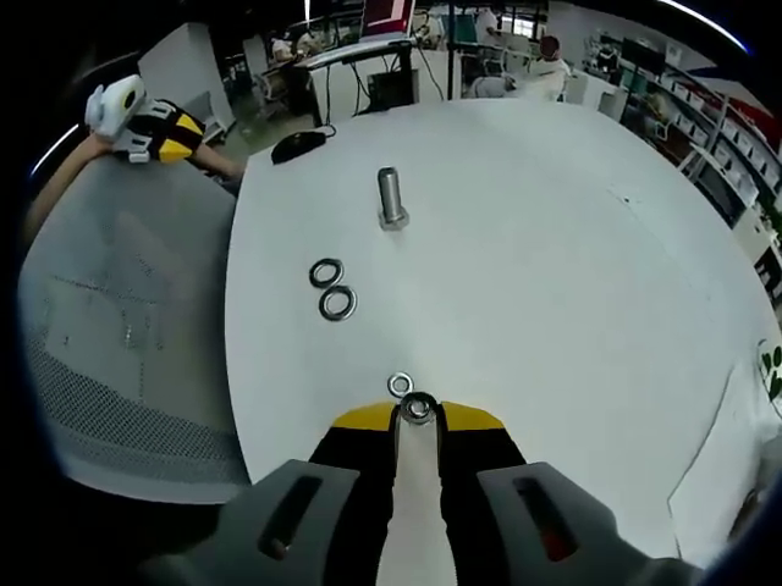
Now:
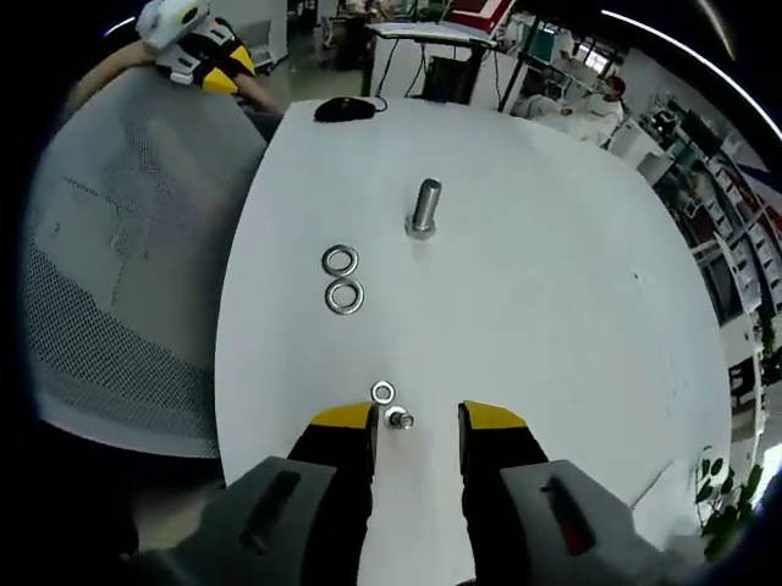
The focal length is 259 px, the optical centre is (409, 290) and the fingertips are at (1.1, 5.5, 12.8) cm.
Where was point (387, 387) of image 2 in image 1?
[405, 377]
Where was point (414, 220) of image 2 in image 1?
[385, 213]
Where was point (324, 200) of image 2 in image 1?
[299, 227]
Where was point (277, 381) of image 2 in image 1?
[293, 400]
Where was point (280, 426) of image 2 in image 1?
[303, 441]
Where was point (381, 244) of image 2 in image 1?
[362, 246]
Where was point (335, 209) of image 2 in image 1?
[311, 230]
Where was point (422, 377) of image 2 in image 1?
[435, 359]
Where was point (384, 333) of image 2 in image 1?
[385, 326]
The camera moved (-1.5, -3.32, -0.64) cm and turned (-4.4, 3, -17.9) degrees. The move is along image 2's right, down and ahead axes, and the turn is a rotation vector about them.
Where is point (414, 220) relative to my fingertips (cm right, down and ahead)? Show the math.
Match in image 1: (385, 213)
Lens distortion: small
Without the rotation = (385, 213) rotated by (4.4, -3, 17.9) degrees = (399, 185)
Parallax in y = 185 - 220 = -35 px
Pixels from centre = 185 - 290 = -105 px
Depth = (focal length * move down - pixels from centre * move ahead) / parallax = (259 * (-3.32) - (-105) * (-0.64)) / (-35) = (-859.88 - 67.2) / (-35) = -927.08 / (-35) = 26.5 cm
Right of the camera ~ 0.6 cm
Down from the camera ~ -7.4 cm
From the fingertips = (right, down, depth) - fingertips = (0.6, -7.4, 26.5) - (1.1, 5.5, 12.8) = (-0.5, -12.9, 13.7) cm
Between the fingers? no
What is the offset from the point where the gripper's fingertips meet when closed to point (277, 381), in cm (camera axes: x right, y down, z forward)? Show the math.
Match in image 1: (293, 400)
Lens distortion: significant, but it mostly cancels in the depth
Without the rotation = (293, 400) rotated by (4.4, -3, 17.9) degrees = (254, 338)
Parallax in y = 338 - 381 = -43 px
Pixels from centre = 338 - 290 = 48 px
Depth = (focal length * move down - pixels from centre * move ahead) / parallax = (259 * (-3.32) - 48 * (-0.64)) / (-43) = (-859.88 - (-30.72)) / (-43) = -829.16 / (-43) = 19.3 cm
Right of the camera ~ -11.4 cm
Down from the camera ~ 7.9 cm
From the fingertips = (right, down, depth) - fingertips = (-11.4, 7.9, 19.3) - (1.1, 5.5, 12.8) = (-12.5, 2.4, 6.5) cm
Between the fingers? no
